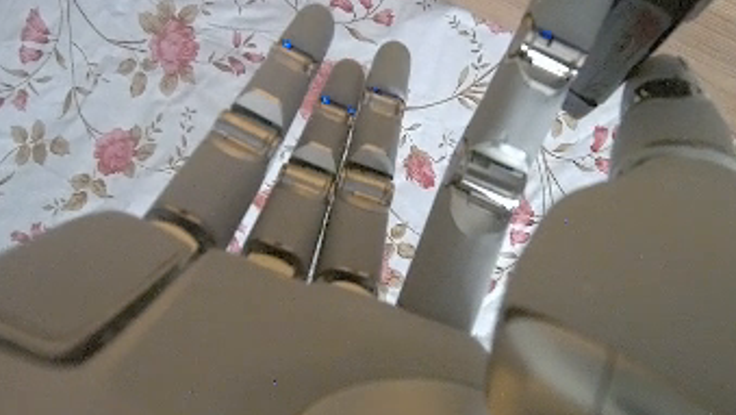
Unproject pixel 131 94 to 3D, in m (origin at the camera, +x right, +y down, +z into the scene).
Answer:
(-0.266, -0.120, 0.552)

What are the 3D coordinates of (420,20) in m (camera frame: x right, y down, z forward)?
(0.061, -0.202, 0.546)

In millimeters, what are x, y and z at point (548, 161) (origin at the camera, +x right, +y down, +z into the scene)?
(210, -50, 547)

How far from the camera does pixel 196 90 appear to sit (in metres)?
0.55

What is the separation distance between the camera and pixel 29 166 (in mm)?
552

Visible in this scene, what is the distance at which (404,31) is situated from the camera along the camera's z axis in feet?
1.79

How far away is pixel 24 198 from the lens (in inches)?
21.72

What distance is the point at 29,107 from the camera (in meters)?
0.55

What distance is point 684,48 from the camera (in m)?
0.43

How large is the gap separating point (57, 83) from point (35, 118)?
0.04 metres

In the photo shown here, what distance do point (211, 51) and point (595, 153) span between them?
45.6cm

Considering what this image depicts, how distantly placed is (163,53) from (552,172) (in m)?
0.46

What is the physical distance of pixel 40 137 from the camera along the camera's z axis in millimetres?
552

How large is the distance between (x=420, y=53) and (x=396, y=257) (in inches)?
8.60

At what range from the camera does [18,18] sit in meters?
0.55

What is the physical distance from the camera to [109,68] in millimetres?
553

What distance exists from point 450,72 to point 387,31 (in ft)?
0.28
